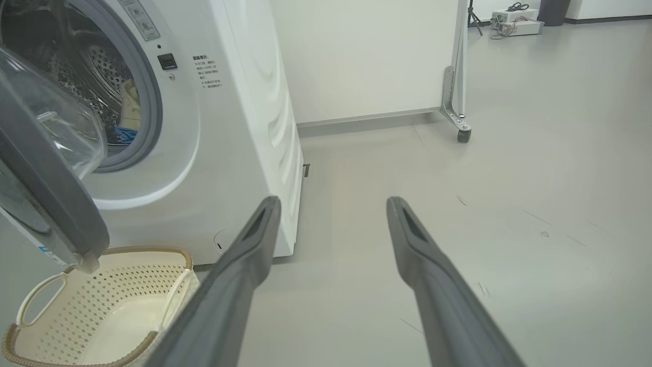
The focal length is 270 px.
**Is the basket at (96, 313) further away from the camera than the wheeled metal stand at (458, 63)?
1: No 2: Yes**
1

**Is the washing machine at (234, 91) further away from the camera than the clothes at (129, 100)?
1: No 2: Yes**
1

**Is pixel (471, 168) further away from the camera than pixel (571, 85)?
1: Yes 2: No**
2

